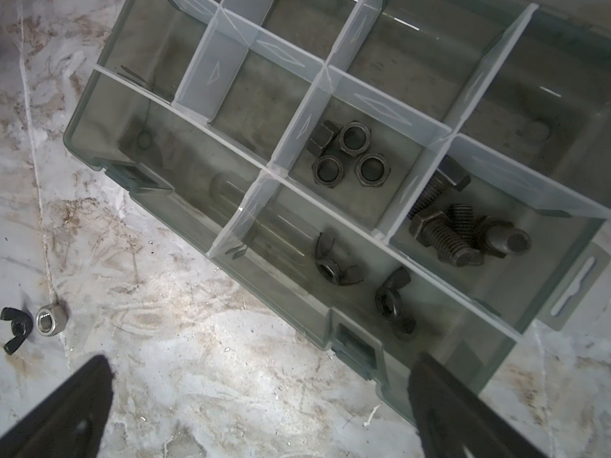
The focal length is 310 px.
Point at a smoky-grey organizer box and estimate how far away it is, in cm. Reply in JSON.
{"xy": [227, 68], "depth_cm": 22.2}
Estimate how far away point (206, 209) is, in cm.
24.6
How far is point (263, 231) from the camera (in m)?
0.232
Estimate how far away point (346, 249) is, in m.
0.214
